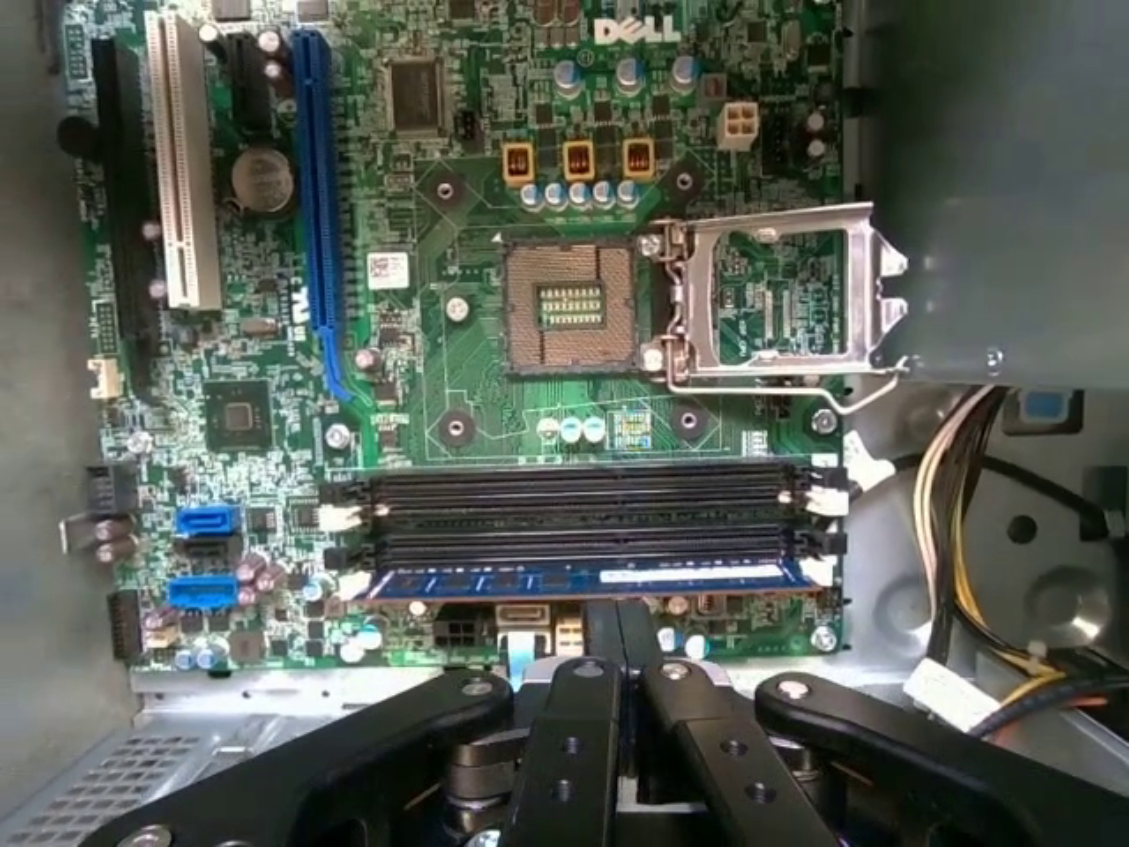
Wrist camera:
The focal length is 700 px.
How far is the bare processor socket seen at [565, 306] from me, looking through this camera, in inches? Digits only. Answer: 8.7
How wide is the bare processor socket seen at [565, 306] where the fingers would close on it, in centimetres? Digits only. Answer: 4.0
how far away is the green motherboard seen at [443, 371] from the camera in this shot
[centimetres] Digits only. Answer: 22.4
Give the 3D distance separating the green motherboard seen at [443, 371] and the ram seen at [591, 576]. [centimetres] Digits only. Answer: 8.0
